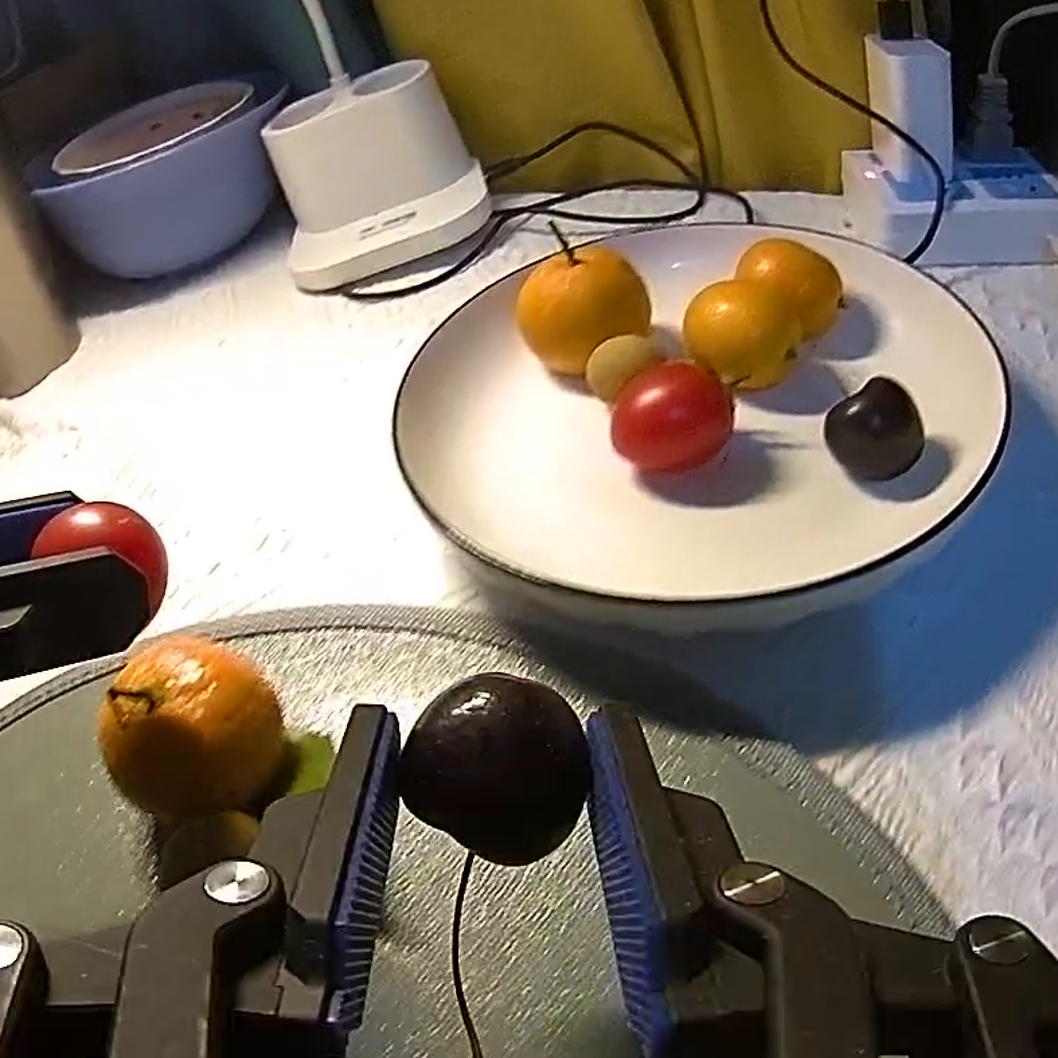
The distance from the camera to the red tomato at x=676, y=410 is 21 cm.
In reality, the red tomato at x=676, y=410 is 3 cm wide.
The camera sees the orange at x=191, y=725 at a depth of 16 cm.
